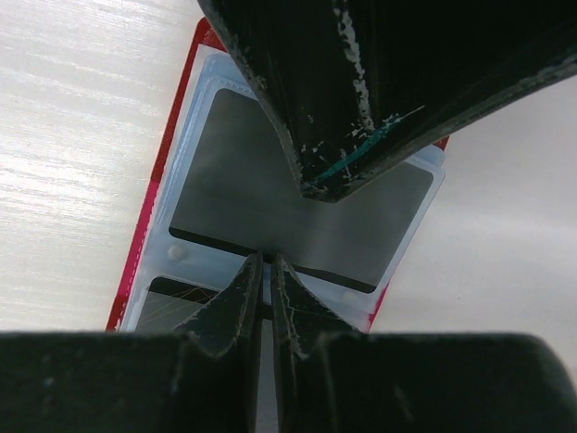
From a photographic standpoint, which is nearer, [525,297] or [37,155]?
[37,155]

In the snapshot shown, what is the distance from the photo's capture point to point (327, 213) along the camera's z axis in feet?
0.489

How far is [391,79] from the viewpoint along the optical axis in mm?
80

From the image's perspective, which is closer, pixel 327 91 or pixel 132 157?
pixel 327 91

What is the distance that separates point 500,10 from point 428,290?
0.445 feet

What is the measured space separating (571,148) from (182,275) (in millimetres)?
176

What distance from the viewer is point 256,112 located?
13.3 centimetres

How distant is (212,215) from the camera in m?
0.139

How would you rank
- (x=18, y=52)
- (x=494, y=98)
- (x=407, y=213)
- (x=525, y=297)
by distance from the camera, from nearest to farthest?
1. (x=494, y=98)
2. (x=18, y=52)
3. (x=407, y=213)
4. (x=525, y=297)

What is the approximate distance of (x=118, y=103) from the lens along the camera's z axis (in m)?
0.129

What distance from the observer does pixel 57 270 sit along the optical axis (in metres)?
0.136

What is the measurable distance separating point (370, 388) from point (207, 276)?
0.389 feet

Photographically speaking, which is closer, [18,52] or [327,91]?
[327,91]

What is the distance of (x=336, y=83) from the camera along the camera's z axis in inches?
3.34

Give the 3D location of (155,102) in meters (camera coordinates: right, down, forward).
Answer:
(-0.045, -0.038, 0.132)

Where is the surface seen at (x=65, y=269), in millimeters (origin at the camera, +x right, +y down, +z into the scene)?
(-78, 19, 137)

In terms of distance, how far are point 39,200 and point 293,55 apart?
10.0cm

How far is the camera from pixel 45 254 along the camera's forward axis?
13.4 centimetres

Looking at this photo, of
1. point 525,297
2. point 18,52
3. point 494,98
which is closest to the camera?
point 494,98

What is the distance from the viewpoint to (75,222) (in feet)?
0.440

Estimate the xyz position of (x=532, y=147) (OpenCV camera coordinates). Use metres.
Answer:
(0.105, -0.030, 0.177)

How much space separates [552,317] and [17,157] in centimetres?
24.3

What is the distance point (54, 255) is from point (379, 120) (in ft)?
0.381
